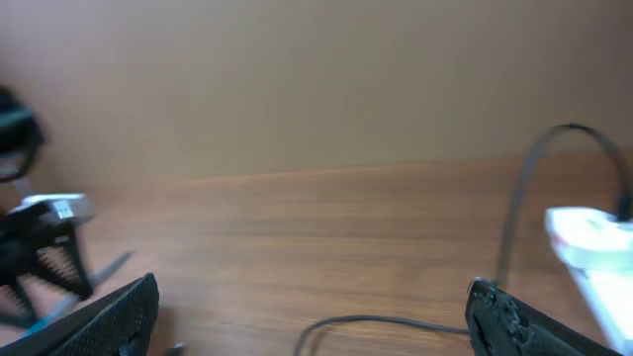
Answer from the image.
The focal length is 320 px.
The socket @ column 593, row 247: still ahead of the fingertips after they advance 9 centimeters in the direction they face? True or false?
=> true
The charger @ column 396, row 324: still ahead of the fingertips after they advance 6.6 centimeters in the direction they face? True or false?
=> true
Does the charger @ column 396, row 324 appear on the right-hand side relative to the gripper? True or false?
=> true
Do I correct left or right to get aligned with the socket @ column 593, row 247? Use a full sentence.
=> To line up with the socket @ column 593, row 247, the gripper must shift right.
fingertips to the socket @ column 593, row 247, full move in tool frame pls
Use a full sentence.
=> Move the gripper 24.2 centimeters to the right, 9.8 centimeters down and 15.5 centimeters forward.
